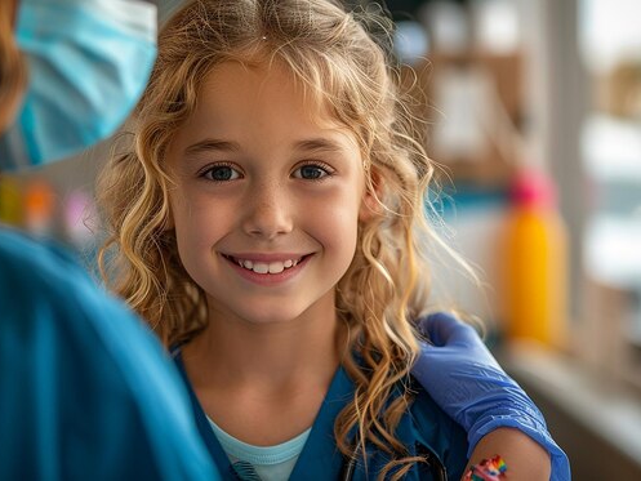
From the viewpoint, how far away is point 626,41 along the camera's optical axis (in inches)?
99.3

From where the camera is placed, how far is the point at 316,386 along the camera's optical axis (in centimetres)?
96

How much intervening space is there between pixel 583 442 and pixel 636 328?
404 millimetres

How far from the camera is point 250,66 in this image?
90cm

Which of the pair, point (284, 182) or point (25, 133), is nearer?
point (25, 133)

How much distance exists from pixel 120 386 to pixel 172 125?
0.34 m

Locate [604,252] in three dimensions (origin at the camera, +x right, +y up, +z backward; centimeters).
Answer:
(75, -3, -271)

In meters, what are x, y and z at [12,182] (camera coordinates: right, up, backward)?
(-0.87, 0.16, -2.85)

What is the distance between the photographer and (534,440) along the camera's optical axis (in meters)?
0.82

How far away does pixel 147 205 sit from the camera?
93 centimetres

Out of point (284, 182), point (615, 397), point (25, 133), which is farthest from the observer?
point (615, 397)

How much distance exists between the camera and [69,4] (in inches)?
26.2

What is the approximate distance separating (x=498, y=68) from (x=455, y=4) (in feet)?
0.85

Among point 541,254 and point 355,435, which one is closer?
point 355,435

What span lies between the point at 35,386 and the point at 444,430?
415 millimetres

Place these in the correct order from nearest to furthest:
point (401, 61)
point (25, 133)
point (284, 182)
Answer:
point (25, 133) < point (284, 182) < point (401, 61)

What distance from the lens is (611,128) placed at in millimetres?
2612

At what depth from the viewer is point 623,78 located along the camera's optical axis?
254 cm

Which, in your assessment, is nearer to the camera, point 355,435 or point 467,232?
point 355,435

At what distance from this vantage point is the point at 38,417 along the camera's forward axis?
23.5 inches

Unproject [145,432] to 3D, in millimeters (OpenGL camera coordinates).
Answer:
(-107, -117, -616)

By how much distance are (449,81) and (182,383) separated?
6.71 ft

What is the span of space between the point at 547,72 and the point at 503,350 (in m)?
0.84
